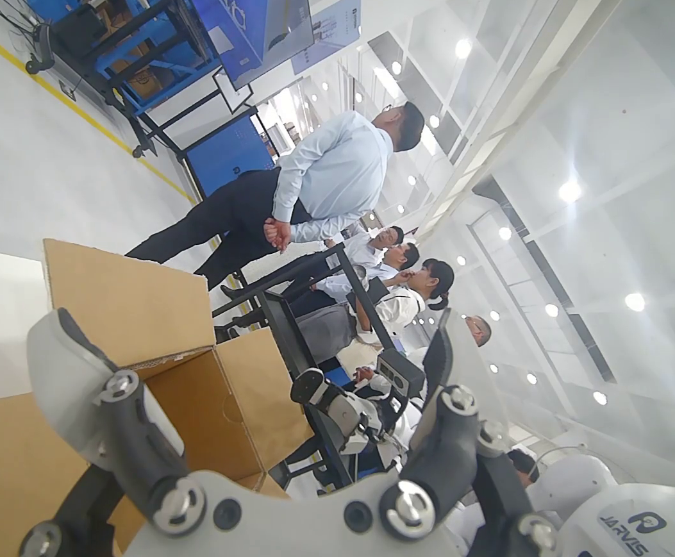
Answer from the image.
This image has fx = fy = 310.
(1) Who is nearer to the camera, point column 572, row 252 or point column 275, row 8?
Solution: Point column 275, row 8
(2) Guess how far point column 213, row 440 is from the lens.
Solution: About 1.5ft
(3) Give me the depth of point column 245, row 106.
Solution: About 11.0ft
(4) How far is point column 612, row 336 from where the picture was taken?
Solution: About 15.9ft
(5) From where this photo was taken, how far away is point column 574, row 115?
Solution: About 14.8ft
